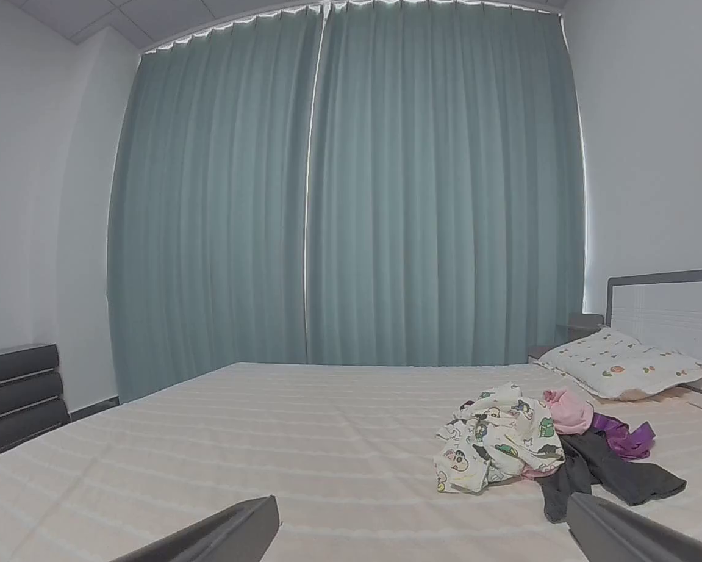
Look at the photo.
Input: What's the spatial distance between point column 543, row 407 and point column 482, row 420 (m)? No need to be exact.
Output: 0.13
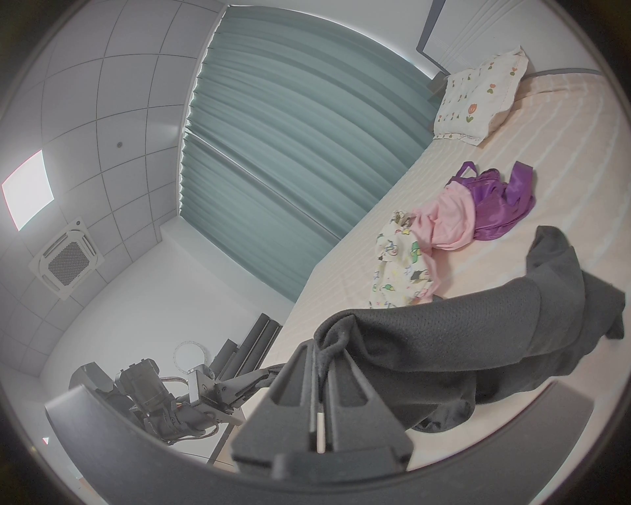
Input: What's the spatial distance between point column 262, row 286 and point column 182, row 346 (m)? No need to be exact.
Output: 1.60
